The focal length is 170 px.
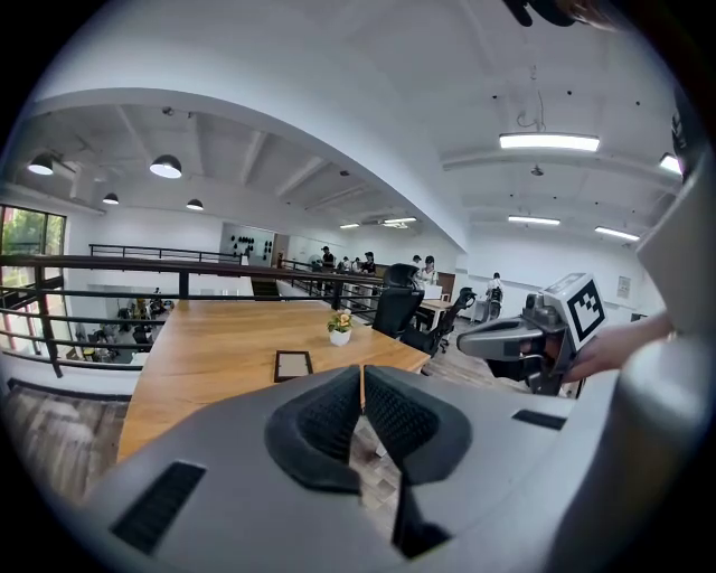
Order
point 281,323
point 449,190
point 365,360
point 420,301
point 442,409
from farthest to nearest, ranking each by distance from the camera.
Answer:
1. point 449,190
2. point 420,301
3. point 281,323
4. point 365,360
5. point 442,409

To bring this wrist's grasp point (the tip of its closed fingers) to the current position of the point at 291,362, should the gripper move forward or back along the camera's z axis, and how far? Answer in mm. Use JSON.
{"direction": "forward", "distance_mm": 381}

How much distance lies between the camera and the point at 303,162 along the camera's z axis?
3450mm

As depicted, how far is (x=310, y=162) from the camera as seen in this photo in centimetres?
345.0

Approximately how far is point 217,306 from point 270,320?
0.359 metres

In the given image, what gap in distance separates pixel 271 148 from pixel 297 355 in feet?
14.487

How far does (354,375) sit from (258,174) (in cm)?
572.6

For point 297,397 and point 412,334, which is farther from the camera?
point 412,334

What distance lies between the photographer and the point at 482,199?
3.498 metres

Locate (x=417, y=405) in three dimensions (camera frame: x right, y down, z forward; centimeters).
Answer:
(2.5, 5.1, 6.0)

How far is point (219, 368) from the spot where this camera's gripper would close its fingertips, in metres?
0.512

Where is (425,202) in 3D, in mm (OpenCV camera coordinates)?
(1136, -1410, 2583)

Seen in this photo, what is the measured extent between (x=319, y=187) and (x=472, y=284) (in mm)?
5572

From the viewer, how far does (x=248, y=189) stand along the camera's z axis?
448.6cm

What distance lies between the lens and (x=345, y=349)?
0.663 metres

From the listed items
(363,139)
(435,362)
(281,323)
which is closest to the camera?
(281,323)

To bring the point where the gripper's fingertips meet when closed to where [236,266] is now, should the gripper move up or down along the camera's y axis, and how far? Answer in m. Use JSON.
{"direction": "up", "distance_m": 0.180}

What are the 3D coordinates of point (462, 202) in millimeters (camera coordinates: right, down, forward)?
(2844, -2276, 3920)

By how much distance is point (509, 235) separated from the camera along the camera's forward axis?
13.038ft

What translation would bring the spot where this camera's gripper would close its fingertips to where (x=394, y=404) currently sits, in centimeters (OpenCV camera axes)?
(1.0, 0.7, -3.6)

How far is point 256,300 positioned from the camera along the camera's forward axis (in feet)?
3.595

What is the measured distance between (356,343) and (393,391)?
702 mm

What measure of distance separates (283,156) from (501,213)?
231.90 inches

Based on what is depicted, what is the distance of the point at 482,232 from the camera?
4.512m

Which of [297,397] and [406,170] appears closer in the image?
[297,397]

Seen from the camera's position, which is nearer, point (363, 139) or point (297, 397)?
point (297, 397)

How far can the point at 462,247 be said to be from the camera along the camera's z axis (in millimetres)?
4296
